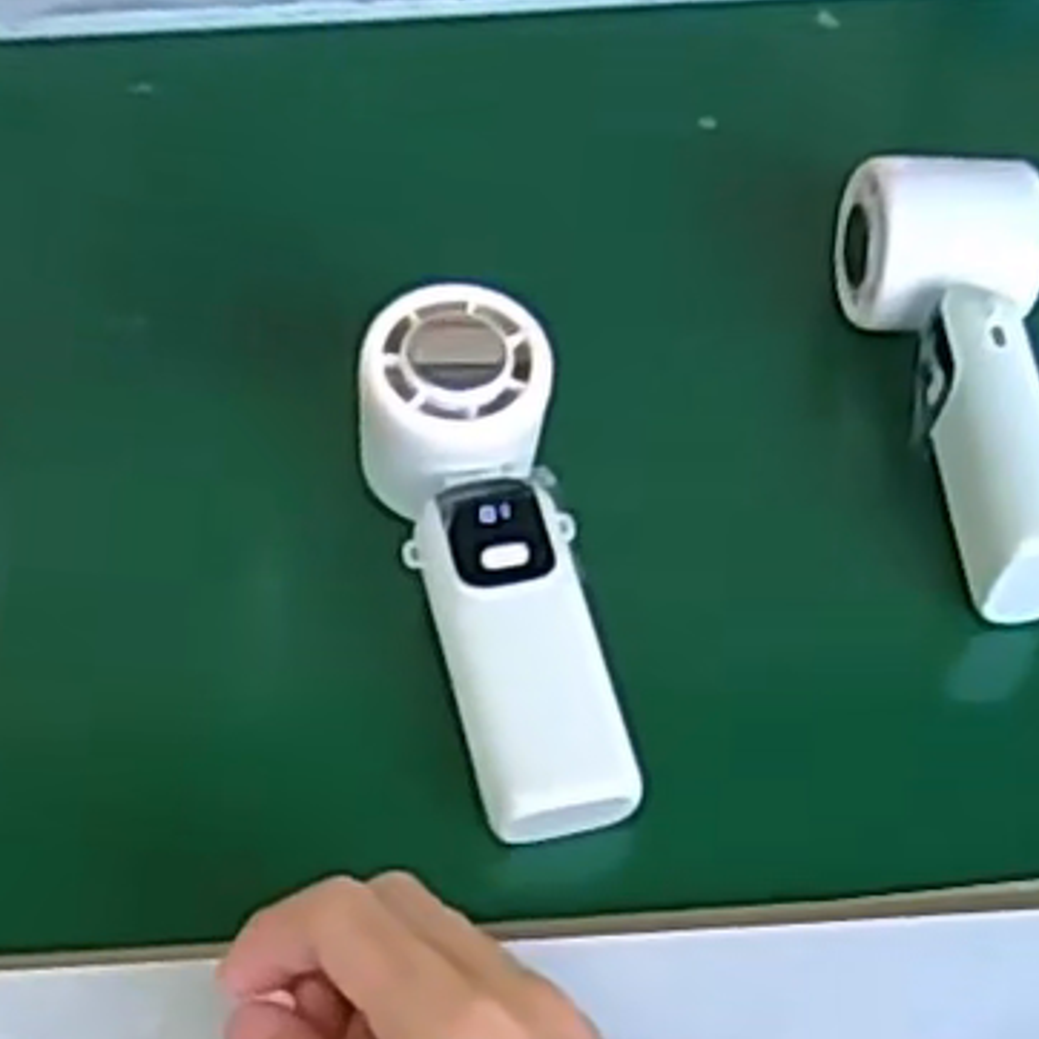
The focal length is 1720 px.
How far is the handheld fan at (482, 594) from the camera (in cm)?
49.8
